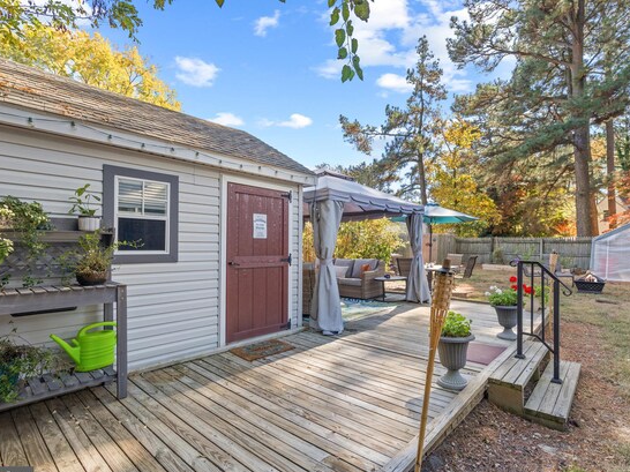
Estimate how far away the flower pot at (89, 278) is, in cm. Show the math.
Endpoints: (75, 278), (107, 277)
Actual size ≈ 26.2 cm
Size in pixels = √((107 - 75)² + (278 - 277)²) = 32 px
Focal length ≈ 330 px
Depth = focal length × actual size / size in pixels = 330 × 26.2 / 32 = 270.2 cm
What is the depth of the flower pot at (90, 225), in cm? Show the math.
Endpoints: (77, 224), (100, 224)
Actual size ≈ 19.6 cm
Size in pixels = 100 - 77 = 23 px
Depth = focal length × actual size / size in pixels = 330 × 19.6 / 23 = 281.2 cm
